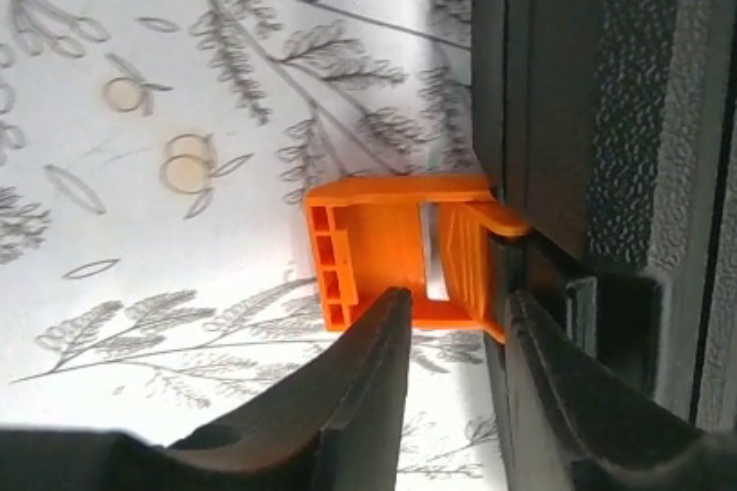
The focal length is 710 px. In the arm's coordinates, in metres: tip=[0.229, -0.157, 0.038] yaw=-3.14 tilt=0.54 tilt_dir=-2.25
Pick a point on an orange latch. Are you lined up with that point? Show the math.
Orange latch: pixel (366, 225)
Spot straight below the gripper: (419, 247)
Error right in the picture ≈ -0.012 m
Error up in the picture ≈ 0.009 m
Picture right, in the arm's axes = (cos(yaw), sin(yaw)) = (cos(-3.14), sin(-3.14)) = (-1.000, -0.002)
Picture up, in the arm's axes = (-sin(yaw), cos(yaw)) = (0.002, -1.000)
Move = error right · picture right + error up · picture up = -0.012 · (-1.000, -0.002) + 0.009 · (0.002, -1.000) = (0.012, -0.009) m
Target = tip + move = (0.229, -0.157) + (0.012, -0.009) = (0.241, -0.166) m
Distance to move = √(0.012² + (-0.009)²) = 0.015 m
Lined up (within 0.02 m)? 0.015 < 0.02, so yes
